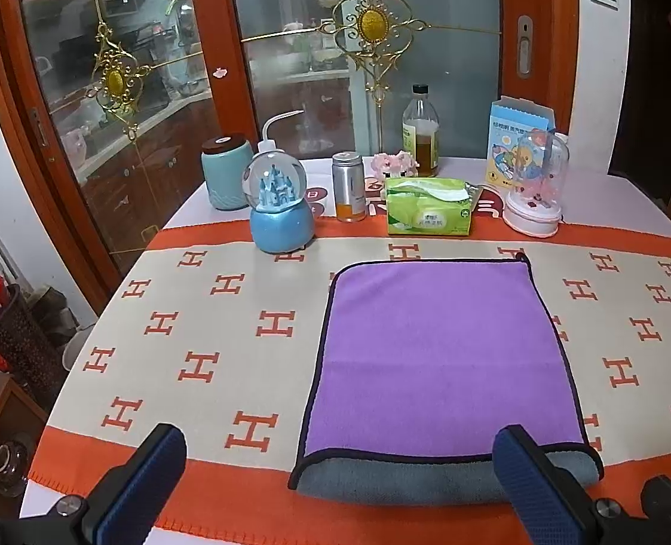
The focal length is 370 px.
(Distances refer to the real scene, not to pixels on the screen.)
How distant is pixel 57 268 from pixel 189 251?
40.22 inches

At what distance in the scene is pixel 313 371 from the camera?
396mm

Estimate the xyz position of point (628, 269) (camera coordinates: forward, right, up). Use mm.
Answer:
(485, 500, 26)

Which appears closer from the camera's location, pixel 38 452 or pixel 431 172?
pixel 38 452

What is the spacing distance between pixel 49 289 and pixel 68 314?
152 mm

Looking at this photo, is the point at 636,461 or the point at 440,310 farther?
the point at 440,310

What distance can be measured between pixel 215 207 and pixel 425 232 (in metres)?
0.42

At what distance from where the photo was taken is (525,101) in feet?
1.95

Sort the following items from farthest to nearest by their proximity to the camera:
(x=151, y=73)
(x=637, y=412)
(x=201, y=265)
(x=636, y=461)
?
(x=151, y=73) > (x=201, y=265) > (x=637, y=412) > (x=636, y=461)

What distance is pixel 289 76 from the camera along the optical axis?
805 mm

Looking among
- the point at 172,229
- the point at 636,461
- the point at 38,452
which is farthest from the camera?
the point at 172,229

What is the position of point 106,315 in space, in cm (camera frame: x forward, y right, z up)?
(51.0, -37.0, -5.8)

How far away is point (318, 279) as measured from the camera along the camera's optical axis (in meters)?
0.52

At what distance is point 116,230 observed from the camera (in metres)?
1.17

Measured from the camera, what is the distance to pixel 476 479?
269 mm

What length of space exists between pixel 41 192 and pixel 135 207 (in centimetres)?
37.5

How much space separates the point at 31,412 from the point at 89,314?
50.7cm

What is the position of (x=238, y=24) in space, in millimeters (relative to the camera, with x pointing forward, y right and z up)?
(707, -225, 599)

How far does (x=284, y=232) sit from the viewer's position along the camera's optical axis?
54.7 cm

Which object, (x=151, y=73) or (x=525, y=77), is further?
(x=151, y=73)

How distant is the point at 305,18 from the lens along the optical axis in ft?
2.32

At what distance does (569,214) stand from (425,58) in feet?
1.56

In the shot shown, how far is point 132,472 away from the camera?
7.6 cm
